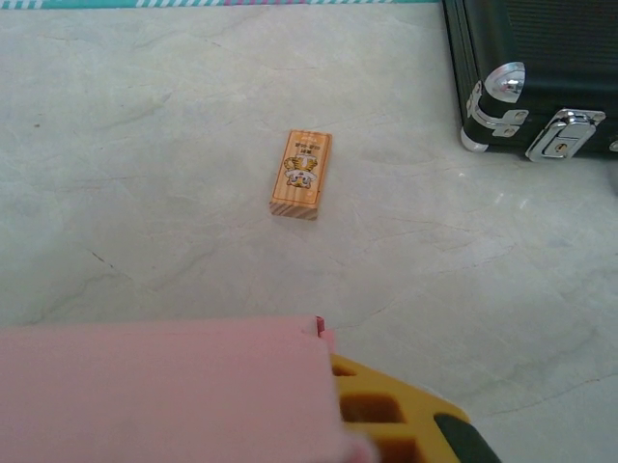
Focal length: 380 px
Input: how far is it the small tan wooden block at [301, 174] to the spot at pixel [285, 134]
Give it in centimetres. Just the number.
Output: 5.1
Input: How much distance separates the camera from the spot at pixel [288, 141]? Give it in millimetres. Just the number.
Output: 248
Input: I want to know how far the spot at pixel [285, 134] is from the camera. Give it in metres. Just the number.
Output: 0.270
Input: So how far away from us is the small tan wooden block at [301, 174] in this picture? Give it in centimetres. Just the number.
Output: 23.5
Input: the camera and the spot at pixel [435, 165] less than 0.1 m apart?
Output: No
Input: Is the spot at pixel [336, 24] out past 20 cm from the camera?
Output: Yes
